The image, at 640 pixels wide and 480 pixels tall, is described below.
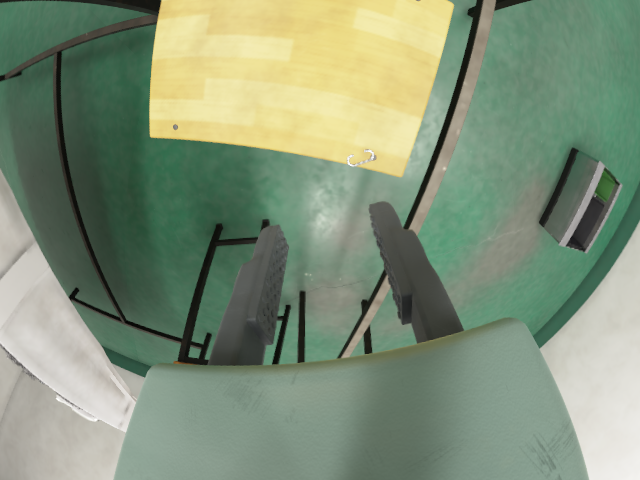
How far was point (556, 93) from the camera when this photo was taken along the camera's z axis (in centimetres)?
50.0

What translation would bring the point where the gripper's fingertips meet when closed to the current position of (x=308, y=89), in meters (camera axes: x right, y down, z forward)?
(-0.016, -0.150, 0.100)

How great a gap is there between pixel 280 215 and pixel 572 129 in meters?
1.265

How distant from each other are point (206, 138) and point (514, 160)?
3.172 ft

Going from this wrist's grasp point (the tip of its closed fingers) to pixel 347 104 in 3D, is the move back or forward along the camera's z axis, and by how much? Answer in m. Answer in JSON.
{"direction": "forward", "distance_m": 0.110}

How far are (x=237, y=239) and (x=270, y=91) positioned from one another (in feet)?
2.073

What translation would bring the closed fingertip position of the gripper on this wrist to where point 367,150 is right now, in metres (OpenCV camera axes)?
(0.052, -0.091, 0.139)

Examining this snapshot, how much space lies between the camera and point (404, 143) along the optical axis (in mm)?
268

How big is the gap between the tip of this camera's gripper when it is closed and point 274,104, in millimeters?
184

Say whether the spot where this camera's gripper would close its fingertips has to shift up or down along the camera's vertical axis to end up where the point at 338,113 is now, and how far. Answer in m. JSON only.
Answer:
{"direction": "up", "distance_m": 0.127}

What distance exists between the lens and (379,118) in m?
0.252

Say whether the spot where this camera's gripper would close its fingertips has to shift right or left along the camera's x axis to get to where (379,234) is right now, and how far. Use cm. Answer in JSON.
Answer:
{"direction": "right", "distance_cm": 2.1}

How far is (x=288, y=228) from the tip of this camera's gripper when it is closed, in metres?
0.752

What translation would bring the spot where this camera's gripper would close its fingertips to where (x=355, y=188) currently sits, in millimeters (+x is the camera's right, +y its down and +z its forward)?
(111, -153, 650)

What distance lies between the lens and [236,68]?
217 millimetres

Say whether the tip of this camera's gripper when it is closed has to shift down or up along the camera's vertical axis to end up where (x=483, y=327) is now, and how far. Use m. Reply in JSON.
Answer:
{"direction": "down", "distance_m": 0.029}

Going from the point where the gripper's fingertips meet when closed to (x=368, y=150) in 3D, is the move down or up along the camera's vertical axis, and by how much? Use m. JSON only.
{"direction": "up", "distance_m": 0.092}

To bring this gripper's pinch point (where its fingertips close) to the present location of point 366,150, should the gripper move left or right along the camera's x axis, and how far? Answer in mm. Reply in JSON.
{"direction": "right", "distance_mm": 51}

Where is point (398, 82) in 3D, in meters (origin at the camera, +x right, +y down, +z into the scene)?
(0.086, -0.173, 0.226)
